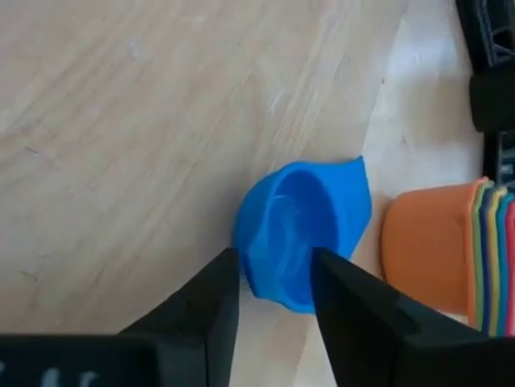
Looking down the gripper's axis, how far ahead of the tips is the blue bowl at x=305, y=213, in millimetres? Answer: Around 31 millimetres to go.
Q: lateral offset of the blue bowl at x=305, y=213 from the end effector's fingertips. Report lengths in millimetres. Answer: Probably 15 millimetres right.
